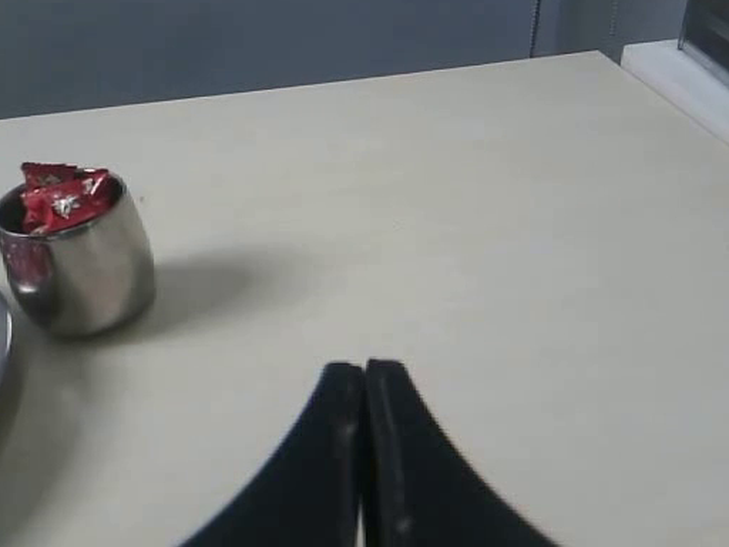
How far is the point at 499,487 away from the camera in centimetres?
31.3

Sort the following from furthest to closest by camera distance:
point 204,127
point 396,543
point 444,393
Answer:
point 204,127 > point 444,393 > point 396,543

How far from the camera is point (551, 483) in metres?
0.314

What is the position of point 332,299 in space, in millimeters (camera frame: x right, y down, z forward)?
(-19, 15, 417)

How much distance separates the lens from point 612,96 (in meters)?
0.615

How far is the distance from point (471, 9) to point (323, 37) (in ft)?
0.668

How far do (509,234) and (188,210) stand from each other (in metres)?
0.225

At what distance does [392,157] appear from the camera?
0.548 m

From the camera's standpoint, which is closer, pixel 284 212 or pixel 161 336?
pixel 161 336

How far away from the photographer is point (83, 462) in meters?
0.335

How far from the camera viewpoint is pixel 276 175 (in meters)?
0.531

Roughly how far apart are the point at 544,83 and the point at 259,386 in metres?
0.426

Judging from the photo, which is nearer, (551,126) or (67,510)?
(67,510)

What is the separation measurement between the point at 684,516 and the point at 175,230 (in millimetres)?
343

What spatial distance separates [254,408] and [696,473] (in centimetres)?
20.5

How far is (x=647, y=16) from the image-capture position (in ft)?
2.863

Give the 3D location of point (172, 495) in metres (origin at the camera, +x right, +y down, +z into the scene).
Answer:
(-0.084, 0.097, 0.319)

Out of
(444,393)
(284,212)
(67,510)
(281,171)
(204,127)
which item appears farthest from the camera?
(204,127)

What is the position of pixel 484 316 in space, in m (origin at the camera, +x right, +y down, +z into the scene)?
(0.068, 0.024, 0.399)

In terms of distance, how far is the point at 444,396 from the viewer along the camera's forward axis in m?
0.355

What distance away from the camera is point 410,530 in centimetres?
7.2

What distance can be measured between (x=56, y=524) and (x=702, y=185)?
1.462 feet

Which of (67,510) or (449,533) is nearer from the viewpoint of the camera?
(449,533)
